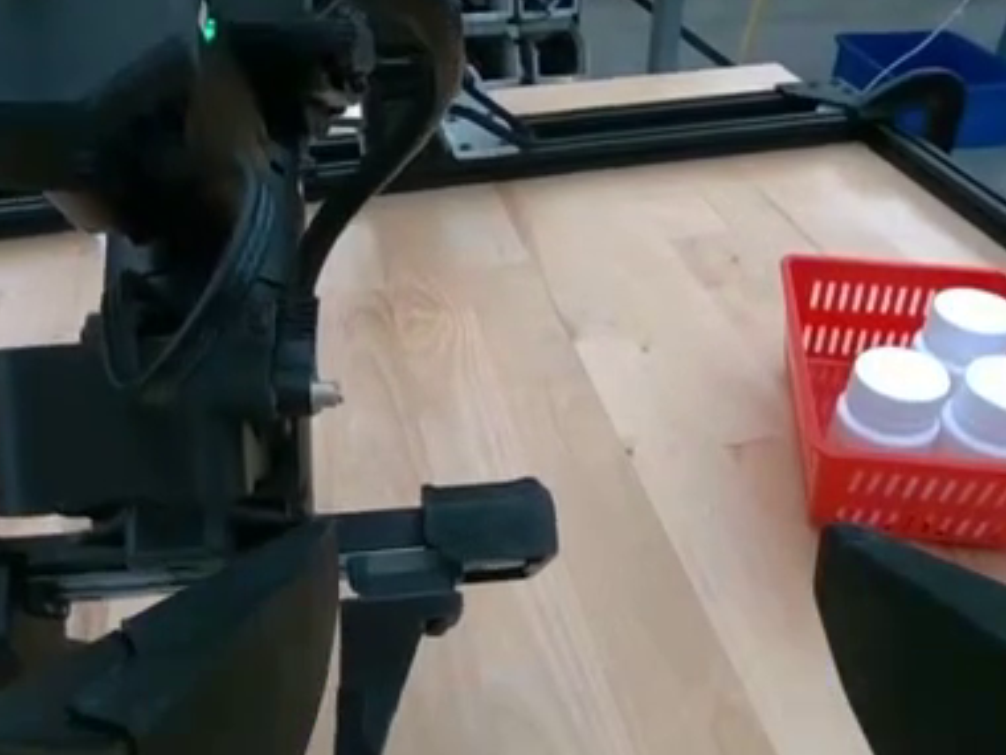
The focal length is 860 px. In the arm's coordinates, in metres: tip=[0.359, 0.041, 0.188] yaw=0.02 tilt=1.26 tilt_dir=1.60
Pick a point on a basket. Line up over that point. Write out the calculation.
Basket: pixel (943, 499)
Where the gripper would land: below the image
Error right in the image ≈ 0.161 m
Error up in the image ≈ 0.169 m
Image right, in the arm's axes = (cos(yaw), sin(yaw)) = (cos(0.02), sin(0.02)) = (1.000, 0.020)
Image up, in the arm's axes = (-sin(yaw), cos(yaw)) = (-0.020, 1.000)
Move = error right · image right + error up · image up = 0.161 · (1.000, 0.020) + 0.169 · (-0.020, 1.000) = (0.158, 0.172) m
New position = tip + move = (0.359, 0.041) + (0.158, 0.172) = (0.517, 0.213) m
Length of the move = √(0.158² + 0.172²) = 0.234 m
Already lined up (within 0.02 m)? 0.234 ≥ 0.02, so no
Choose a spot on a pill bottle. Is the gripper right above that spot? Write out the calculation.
Pill bottle: pixel (972, 327)
Where the gripper would land: below the image
Error right in the image ≈ 0.188 m
Error up in the image ≈ 0.228 m
Image right, in the arm's axes = (cos(yaw), sin(yaw)) = (cos(0.02), sin(0.02)) = (1.000, 0.020)
Image up, in the arm's axes = (-sin(yaw), cos(yaw)) = (-0.020, 1.000)
Move = error right · image right + error up · image up = 0.188 · (1.000, 0.020) + 0.228 · (-0.020, 1.000) = (0.183, 0.232) m
New position = tip + move = (0.359, 0.041) + (0.183, 0.232) = (0.542, 0.273) m
Length of the move = √(0.183² + 0.232²) = 0.295 m
Lined up (within 0.02 m)? 0.295 ≥ 0.02, so no
